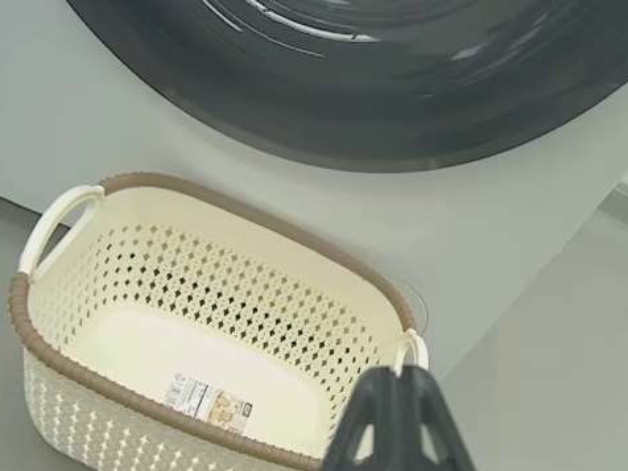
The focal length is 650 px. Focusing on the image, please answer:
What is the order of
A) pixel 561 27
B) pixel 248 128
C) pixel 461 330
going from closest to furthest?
pixel 561 27
pixel 248 128
pixel 461 330

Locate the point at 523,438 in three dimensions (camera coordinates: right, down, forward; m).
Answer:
(0.240, 0.235, 0.699)

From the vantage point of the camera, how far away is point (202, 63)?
1.547ft

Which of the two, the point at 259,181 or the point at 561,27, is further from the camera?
the point at 259,181

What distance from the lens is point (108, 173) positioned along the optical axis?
59.6 centimetres

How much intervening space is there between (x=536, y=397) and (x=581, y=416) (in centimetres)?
6.9

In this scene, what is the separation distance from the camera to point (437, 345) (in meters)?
0.634

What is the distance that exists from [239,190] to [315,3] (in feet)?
0.565

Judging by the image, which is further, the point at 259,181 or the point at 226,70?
the point at 259,181

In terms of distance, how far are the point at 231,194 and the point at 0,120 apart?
0.667 ft

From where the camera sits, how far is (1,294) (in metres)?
0.594

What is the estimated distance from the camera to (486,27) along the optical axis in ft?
1.424

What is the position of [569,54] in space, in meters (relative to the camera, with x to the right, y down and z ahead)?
(0.166, -0.117, 0.409)

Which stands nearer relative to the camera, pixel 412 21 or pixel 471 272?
pixel 412 21

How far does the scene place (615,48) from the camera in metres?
0.396

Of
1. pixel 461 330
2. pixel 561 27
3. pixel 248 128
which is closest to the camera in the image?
pixel 561 27

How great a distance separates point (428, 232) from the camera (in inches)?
21.94

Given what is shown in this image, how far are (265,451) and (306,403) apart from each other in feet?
0.733

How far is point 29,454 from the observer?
496mm

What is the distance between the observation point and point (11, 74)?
0.556m

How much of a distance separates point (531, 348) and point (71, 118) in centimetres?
61.1

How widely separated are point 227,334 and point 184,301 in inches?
2.07

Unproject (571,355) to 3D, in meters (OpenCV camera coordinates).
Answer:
(0.362, 0.169, 0.854)
